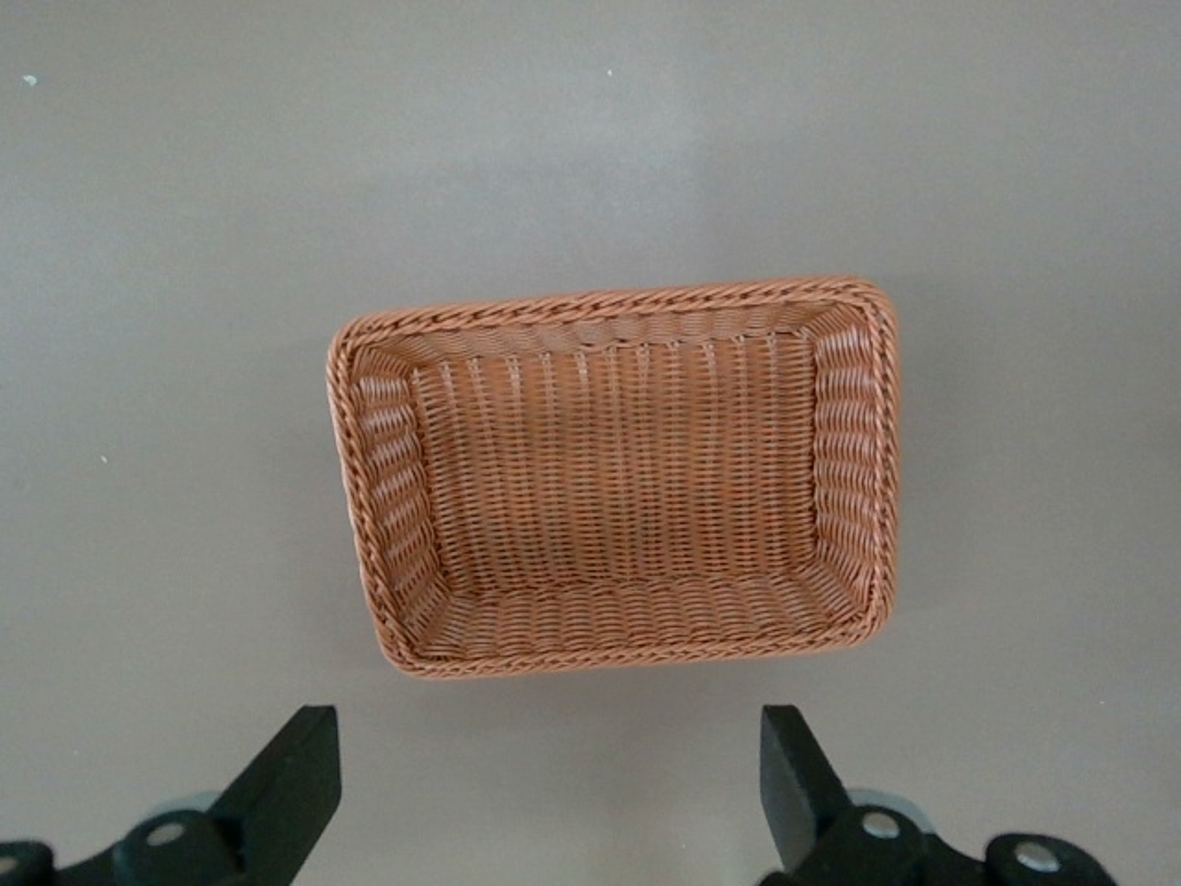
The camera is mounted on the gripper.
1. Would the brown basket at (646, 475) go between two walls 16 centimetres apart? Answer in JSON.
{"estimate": false}
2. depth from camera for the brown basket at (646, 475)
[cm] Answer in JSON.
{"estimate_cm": 50.4}
